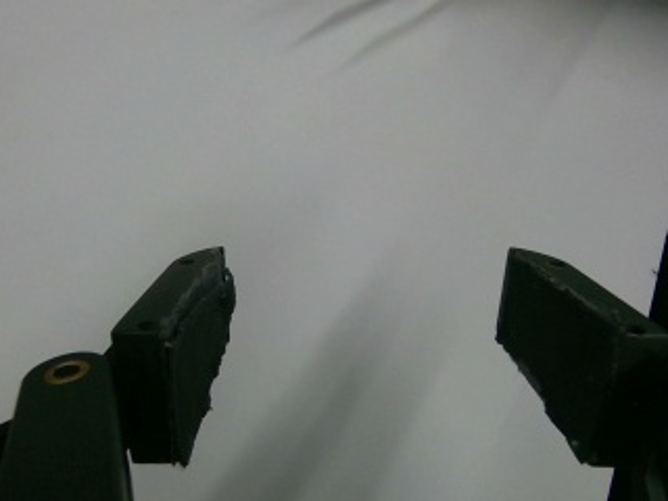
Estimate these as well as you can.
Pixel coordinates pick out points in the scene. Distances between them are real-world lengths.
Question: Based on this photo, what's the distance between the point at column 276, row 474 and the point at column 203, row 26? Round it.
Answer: 0.25 m.

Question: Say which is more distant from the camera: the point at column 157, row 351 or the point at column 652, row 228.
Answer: The point at column 652, row 228.

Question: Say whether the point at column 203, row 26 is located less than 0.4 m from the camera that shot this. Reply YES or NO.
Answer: YES.

